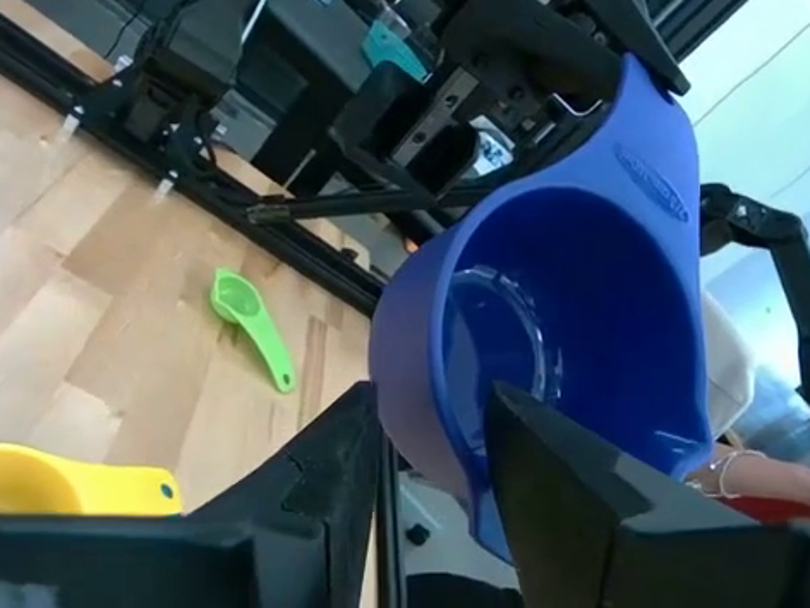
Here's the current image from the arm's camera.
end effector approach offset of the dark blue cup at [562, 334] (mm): 48
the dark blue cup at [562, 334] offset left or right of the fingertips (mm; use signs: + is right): 42
